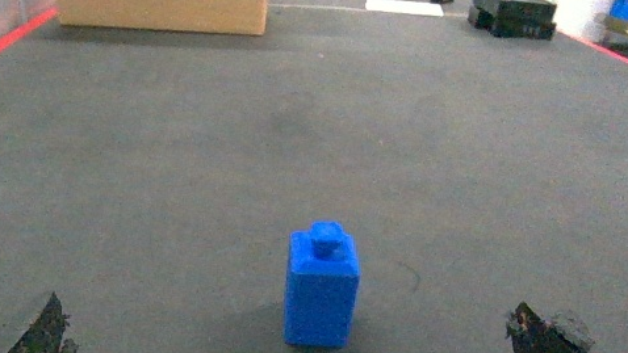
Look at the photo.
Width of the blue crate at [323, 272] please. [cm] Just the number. 4.8
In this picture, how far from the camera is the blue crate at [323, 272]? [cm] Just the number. 35.4
